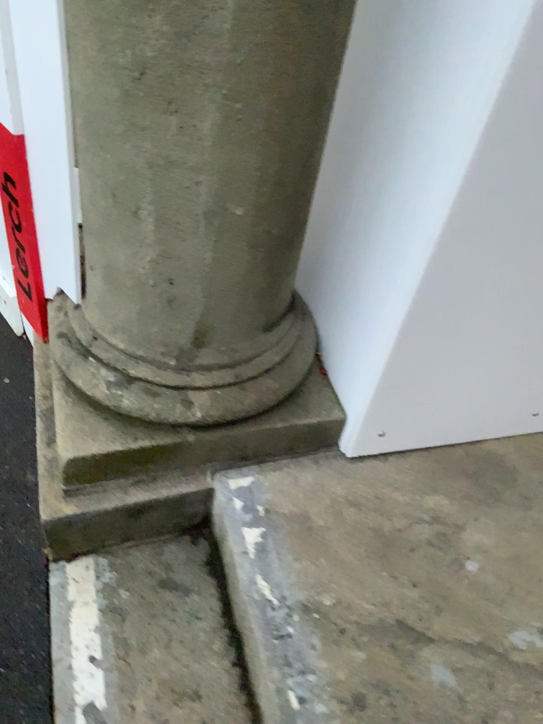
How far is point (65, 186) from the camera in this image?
104 cm

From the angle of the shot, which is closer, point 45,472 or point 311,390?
point 45,472

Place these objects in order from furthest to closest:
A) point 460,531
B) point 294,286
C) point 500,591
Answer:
point 294,286, point 460,531, point 500,591

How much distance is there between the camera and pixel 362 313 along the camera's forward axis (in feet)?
3.81

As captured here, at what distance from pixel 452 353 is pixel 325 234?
1.23 feet

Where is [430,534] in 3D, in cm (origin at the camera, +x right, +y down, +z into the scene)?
(32, 36, 118)

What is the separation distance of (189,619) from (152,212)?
0.77 m

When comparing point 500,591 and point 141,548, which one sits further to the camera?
point 141,548

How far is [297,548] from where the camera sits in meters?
1.13

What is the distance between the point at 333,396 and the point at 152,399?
39cm

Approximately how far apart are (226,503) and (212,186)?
617mm

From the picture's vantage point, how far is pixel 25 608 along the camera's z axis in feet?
3.86

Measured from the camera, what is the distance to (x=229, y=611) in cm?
116

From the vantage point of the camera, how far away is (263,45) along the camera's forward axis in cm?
75

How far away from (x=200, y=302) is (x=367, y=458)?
53 centimetres

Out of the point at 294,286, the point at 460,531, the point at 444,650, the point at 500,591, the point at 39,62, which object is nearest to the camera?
the point at 39,62

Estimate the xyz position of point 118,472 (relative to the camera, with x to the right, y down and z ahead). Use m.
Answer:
(-0.30, 0.23, 1.17)

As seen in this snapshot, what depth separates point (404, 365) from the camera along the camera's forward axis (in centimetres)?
110

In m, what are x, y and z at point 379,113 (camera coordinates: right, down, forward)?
(0.19, -0.41, 1.02)

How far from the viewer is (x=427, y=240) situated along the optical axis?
0.93 meters

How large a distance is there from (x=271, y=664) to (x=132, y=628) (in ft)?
1.01

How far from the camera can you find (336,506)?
1204mm

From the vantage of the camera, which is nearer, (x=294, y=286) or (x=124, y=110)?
(x=124, y=110)
